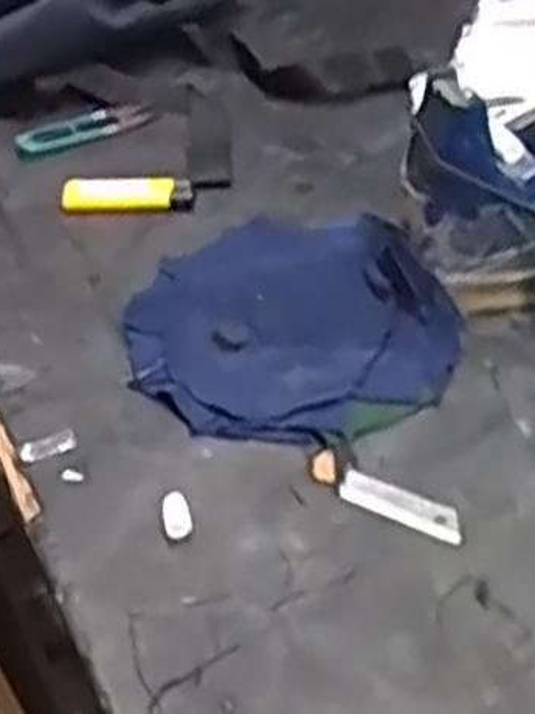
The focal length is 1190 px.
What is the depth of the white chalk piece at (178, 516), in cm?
52.9
